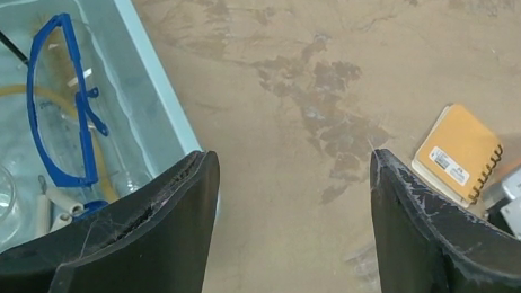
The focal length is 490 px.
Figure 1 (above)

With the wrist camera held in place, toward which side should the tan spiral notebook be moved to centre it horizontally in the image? Left
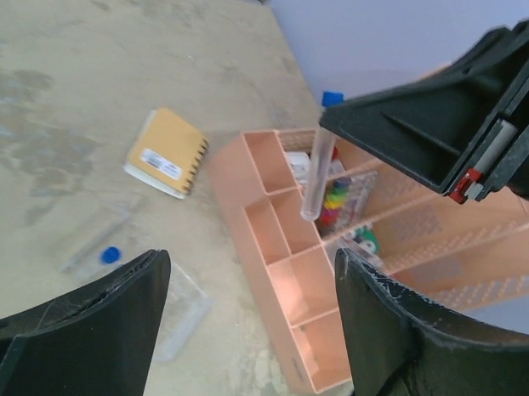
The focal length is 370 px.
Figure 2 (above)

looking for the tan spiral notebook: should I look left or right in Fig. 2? Left
